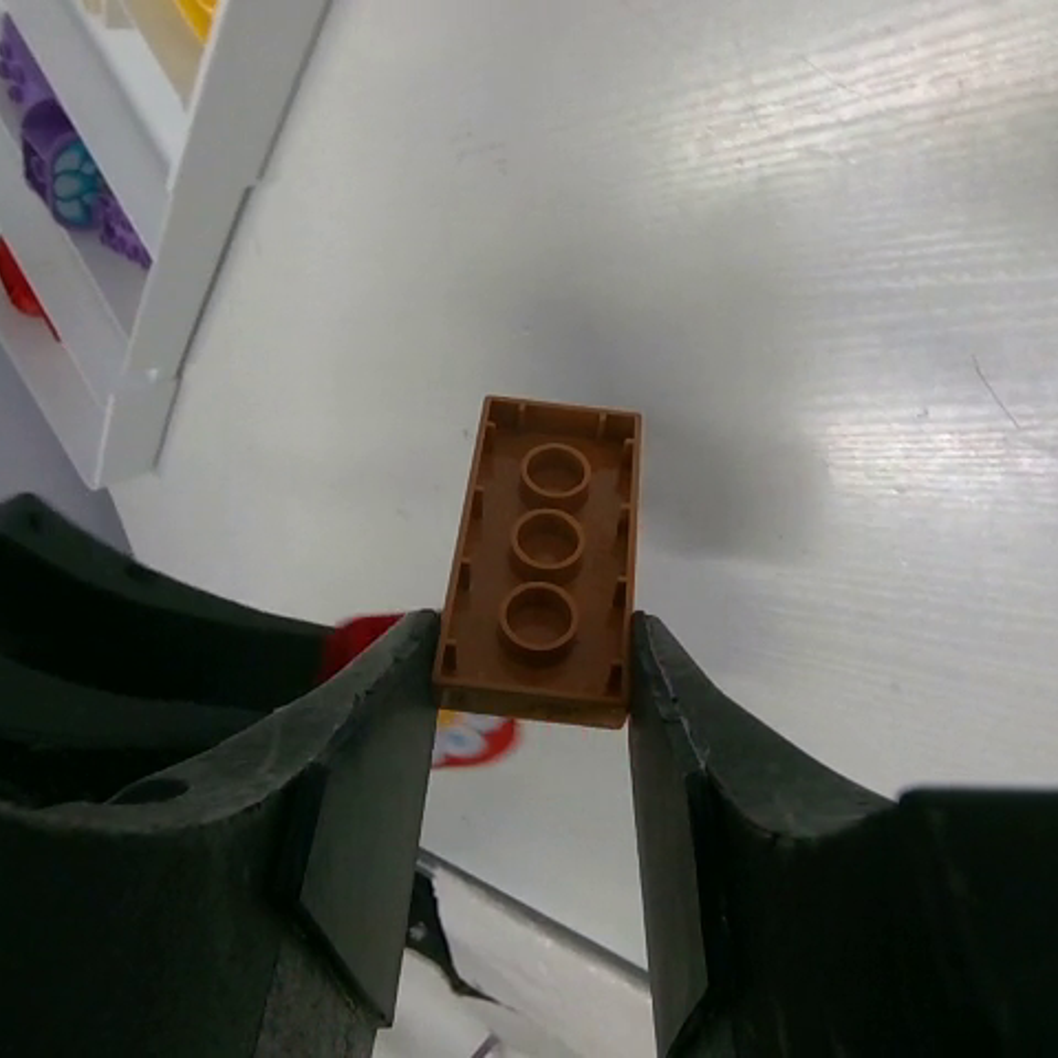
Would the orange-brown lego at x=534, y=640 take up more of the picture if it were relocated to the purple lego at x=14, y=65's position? no
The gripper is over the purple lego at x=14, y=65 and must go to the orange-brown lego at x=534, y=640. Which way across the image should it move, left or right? right
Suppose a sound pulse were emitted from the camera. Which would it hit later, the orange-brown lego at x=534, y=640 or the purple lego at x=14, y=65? the purple lego
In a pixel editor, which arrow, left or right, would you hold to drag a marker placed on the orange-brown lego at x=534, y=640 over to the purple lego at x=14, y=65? left
